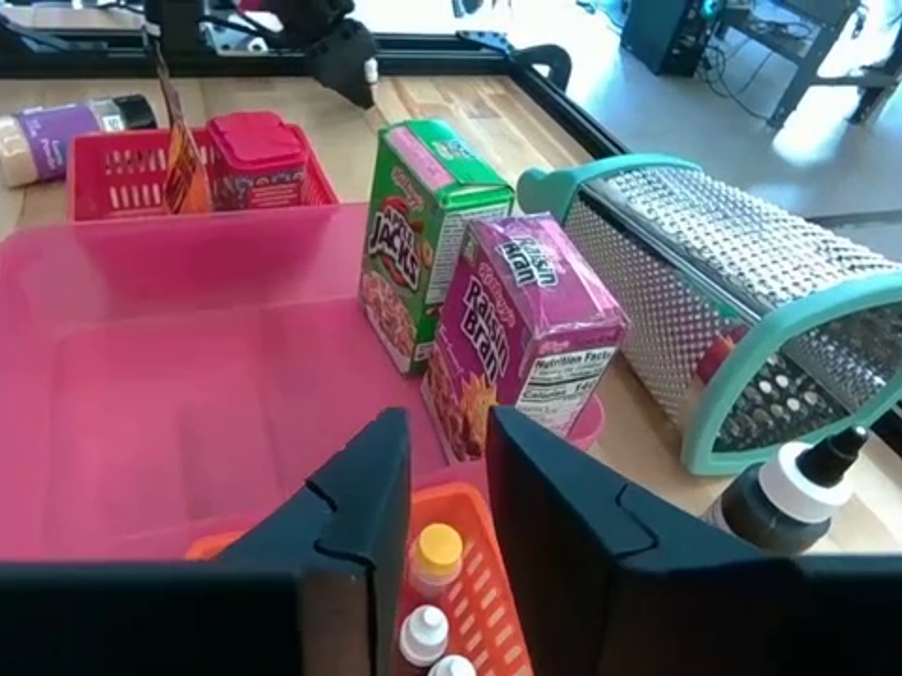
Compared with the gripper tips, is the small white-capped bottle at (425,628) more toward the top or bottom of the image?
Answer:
Bottom.
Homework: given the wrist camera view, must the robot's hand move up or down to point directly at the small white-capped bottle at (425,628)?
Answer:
down
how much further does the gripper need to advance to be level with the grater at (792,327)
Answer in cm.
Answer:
14.8
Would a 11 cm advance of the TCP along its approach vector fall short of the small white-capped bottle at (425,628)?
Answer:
No.
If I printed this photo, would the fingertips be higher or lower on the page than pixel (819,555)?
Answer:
Higher.
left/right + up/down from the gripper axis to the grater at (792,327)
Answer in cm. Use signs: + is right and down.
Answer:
[15.5, 3.3]
